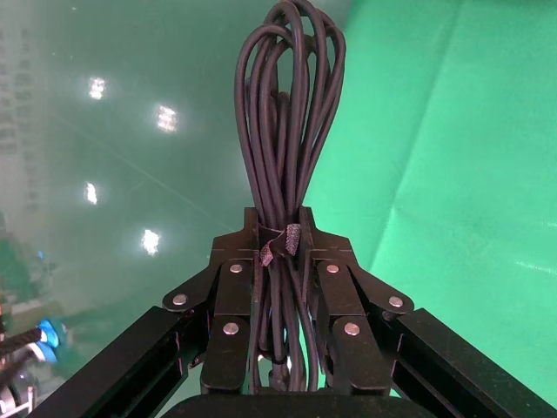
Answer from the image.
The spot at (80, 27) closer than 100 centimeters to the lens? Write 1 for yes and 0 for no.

1

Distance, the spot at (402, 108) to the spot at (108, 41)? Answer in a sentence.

My estimate is 49.8 centimeters.

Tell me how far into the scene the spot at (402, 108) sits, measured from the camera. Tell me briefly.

38.0 centimeters from the camera.

